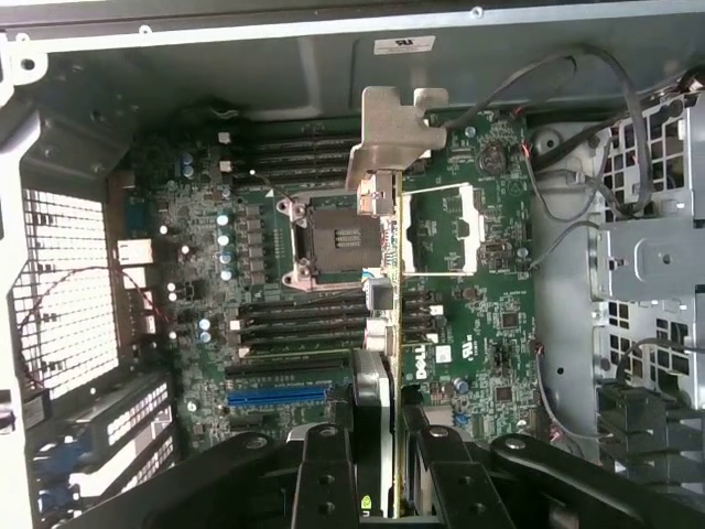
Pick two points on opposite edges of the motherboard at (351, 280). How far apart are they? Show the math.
Real size ≈ 28.9 cm
Edge pixels: (152, 287), (530, 274)
Size in the image = √((530 - 152)² + (287 - 274)²) = 378 px
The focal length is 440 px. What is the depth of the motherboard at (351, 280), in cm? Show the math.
Depth = focal length · real size / size in the image = 440 · 28.9 / 378 = 33.6 cm
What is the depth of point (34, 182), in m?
0.22
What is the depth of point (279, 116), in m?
0.33
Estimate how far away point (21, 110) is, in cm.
18.7
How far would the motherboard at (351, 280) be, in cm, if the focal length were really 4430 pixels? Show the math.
Depth = focal length · real size / size in the image = 4430 · 28.9 / 378 = 338.7 cm
